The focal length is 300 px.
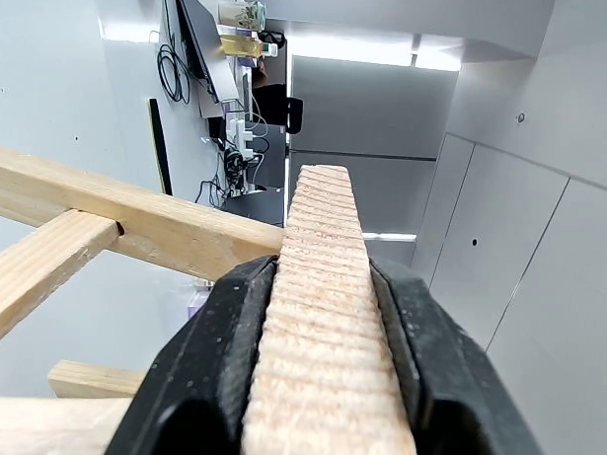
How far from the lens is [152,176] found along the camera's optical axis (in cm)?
54.5

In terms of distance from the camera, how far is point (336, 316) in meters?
0.074

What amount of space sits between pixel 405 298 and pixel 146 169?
0.550 metres

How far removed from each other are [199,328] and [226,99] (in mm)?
842

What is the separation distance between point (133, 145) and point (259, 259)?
483mm

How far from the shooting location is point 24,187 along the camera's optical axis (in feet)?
0.421

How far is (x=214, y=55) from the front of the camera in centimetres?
79.7

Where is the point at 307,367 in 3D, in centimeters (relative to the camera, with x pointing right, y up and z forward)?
(0.1, -3.0, 6.3)

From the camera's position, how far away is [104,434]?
0.199 feet

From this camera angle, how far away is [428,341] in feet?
0.192

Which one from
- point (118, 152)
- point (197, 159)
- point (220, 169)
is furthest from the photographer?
point (220, 169)

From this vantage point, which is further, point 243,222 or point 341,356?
point 243,222

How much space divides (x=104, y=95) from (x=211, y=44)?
0.479 metres

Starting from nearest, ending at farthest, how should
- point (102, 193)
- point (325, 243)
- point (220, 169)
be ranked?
point (325, 243), point (102, 193), point (220, 169)

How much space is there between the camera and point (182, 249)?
0.405 feet

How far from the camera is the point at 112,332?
0.424 m

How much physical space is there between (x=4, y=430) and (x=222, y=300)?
51 millimetres

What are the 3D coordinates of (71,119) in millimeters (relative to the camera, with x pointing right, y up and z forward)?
(-253, 117, 343)

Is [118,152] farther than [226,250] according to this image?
Yes

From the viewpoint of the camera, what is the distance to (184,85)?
0.702 meters

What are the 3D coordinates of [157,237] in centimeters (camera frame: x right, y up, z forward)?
(-5.9, -0.4, 12.4)

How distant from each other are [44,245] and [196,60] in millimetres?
801
